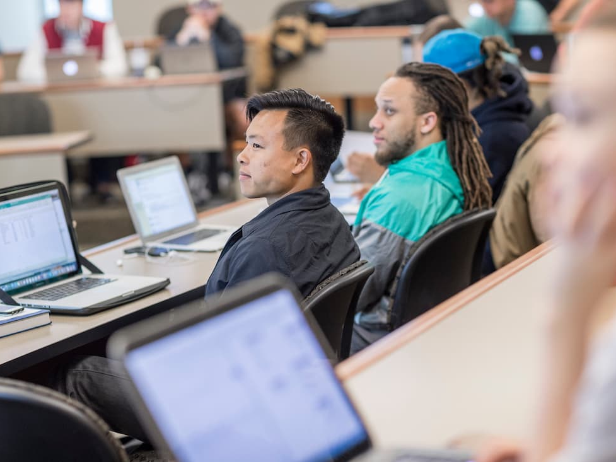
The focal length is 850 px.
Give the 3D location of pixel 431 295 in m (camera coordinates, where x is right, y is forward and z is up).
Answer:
(0.34, 2.30, -0.18)

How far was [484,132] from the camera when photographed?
3193mm

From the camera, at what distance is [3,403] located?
1.30 m

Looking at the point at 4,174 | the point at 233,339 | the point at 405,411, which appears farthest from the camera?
the point at 4,174

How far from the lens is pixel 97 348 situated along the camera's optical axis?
2442 mm

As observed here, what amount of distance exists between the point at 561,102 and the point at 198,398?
43 cm

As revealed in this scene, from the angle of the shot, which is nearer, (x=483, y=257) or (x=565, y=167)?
(x=565, y=167)

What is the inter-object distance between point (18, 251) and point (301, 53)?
4.99 meters

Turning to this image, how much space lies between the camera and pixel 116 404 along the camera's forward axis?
6.52ft

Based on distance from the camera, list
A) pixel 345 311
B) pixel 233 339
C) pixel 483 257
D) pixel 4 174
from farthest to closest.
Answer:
1. pixel 4 174
2. pixel 483 257
3. pixel 345 311
4. pixel 233 339

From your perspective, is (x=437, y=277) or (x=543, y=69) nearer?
(x=437, y=277)

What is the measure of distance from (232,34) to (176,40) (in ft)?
1.49

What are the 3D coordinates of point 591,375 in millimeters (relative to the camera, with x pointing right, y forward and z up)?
(218, 652, -112)

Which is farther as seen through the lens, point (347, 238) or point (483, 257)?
point (483, 257)

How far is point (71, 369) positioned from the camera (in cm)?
208

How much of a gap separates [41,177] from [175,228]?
84.5 inches

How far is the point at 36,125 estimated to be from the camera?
5.14 metres

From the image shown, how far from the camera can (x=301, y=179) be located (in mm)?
2234

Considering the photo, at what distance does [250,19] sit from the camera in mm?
9911

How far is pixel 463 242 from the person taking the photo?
90.0 inches

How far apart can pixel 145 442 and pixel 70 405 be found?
0.81m

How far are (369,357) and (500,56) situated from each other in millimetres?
2252

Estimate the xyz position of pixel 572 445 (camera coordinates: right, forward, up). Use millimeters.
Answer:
(205, 658, -167)
